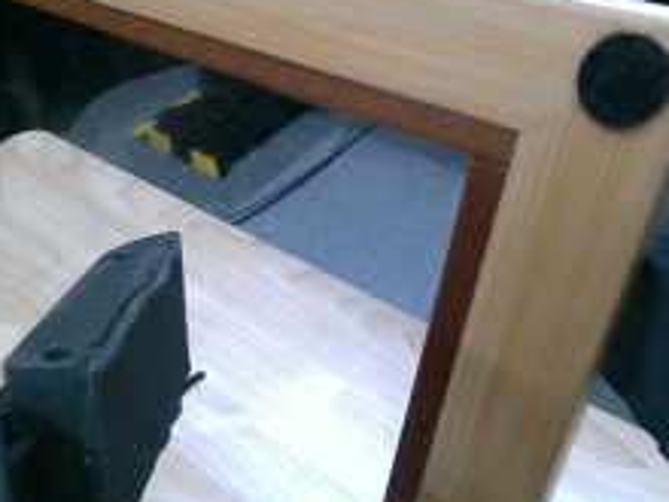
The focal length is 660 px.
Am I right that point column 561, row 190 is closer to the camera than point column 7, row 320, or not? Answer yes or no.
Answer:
Yes
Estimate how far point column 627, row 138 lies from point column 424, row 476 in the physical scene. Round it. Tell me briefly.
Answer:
Somewhere around 7 cm.
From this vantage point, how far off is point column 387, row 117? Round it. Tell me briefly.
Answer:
8 cm.
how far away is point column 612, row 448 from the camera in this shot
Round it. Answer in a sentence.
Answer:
It's about 33 cm away.
